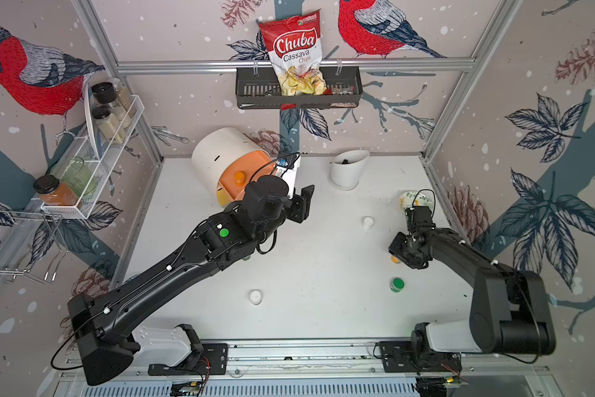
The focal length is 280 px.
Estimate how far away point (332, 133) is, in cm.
121.2
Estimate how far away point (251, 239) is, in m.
0.485
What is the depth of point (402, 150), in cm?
126.2
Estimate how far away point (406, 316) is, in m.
0.830
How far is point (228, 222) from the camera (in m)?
0.484
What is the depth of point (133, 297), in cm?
40.8
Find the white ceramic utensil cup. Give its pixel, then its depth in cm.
(345, 168), 106.2 cm
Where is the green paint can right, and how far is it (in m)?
(397, 284), 0.841 m
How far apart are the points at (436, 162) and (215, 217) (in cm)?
112.1
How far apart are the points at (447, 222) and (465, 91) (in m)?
0.473
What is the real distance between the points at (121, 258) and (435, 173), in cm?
128.3
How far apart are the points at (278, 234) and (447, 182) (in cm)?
89.2
